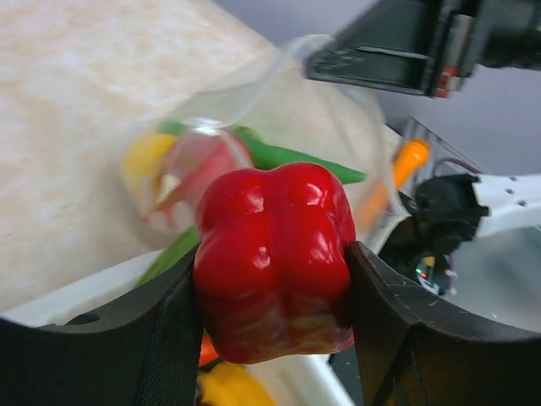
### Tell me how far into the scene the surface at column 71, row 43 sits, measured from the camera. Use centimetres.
50.0

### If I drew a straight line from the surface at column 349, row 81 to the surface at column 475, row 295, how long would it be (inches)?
19.0

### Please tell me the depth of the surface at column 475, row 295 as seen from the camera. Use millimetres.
570

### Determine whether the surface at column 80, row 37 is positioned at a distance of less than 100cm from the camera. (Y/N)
Y.

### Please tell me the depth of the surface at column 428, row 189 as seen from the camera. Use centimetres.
45.4

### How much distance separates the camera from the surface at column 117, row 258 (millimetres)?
391

